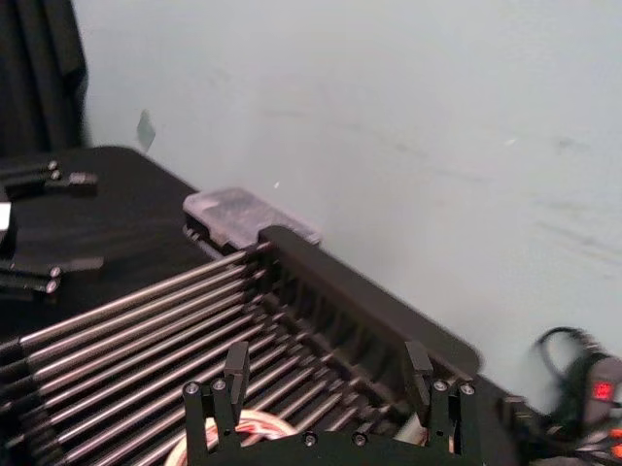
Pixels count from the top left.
Operator: Which lies at the greater depth: the spot at pixel (163, 16) or the spot at pixel (256, 257)?
Robot: The spot at pixel (163, 16)
Operator: Compute the depth of the spot at pixel (334, 425) in camera coordinates. A rough figure will do.
Robot: 28 cm
Operator: distance from camera to the spot at pixel (116, 166)? A rough figure will do.
Robot: 65 cm
Operator: From where the camera sits, does the spot at pixel (74, 271) lie nearer than the spot at pixel (64, 113)?
Robot: Yep
Operator: Say the depth of the spot at pixel (204, 161). A rough figure will do.
Robot: 59 cm
Operator: dist the spot at pixel (116, 166) to the spot at pixel (74, 271)? A rough figure will do.
Robot: 47 cm
Operator: Using depth, how far is the spot at pixel (163, 16) from the spot at pixel (256, 257)? A rough figure will do.
Robot: 43 cm
